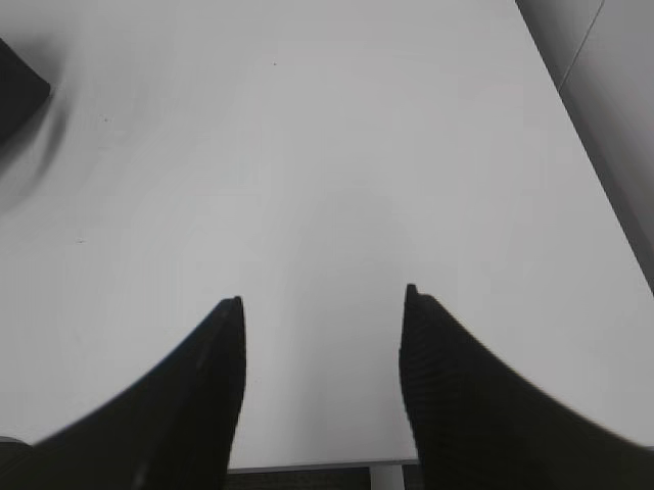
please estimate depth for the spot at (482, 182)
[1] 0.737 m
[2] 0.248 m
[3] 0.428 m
3

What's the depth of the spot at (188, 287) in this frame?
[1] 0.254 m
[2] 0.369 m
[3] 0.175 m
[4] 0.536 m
2

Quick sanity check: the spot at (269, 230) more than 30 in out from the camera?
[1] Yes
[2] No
2

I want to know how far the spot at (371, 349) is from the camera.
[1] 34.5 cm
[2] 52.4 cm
1

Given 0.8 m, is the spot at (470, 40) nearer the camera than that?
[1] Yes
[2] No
1

